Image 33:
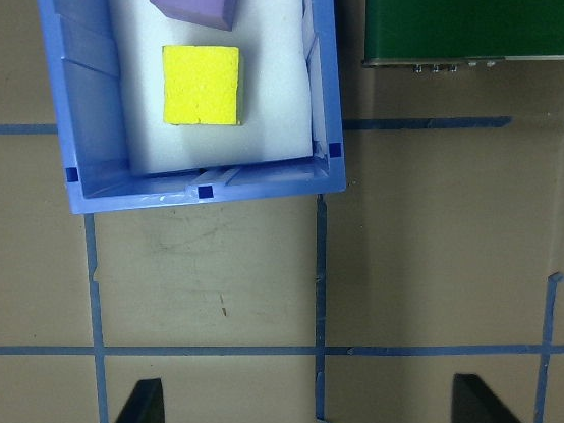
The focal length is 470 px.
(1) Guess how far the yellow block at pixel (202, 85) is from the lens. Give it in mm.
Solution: 394 mm
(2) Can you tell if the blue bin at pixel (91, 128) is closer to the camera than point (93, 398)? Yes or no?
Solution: yes
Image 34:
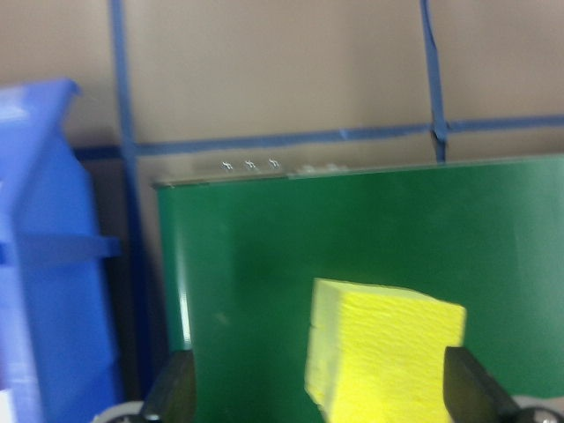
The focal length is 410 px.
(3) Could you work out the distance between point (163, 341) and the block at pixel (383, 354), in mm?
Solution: 193 mm
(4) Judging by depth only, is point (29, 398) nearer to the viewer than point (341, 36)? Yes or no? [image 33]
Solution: no
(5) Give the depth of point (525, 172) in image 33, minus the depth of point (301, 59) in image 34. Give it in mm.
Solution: 144 mm
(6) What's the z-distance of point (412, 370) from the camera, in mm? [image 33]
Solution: 526 mm
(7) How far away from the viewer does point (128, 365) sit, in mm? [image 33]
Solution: 533 mm
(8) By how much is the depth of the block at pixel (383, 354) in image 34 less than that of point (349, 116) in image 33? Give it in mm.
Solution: 286 mm
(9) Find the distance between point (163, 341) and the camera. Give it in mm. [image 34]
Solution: 320 mm
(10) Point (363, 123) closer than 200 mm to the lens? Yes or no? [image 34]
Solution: no
